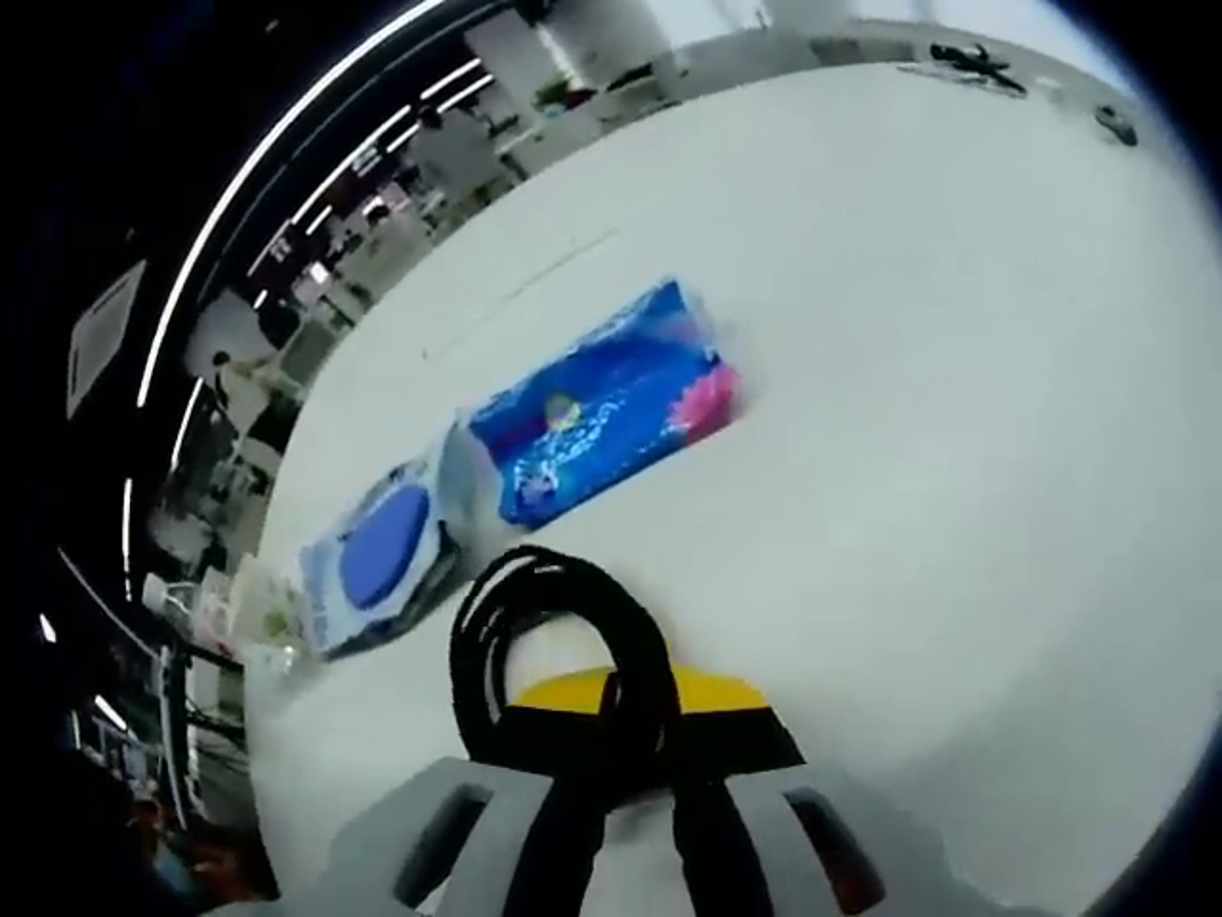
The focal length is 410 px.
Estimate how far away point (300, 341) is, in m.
1.644
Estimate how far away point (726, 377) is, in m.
0.170
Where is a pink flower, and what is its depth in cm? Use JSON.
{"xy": [701, 409], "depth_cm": 17.4}
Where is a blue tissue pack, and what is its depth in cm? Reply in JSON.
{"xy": [642, 386], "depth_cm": 19.7}
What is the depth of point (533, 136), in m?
2.012
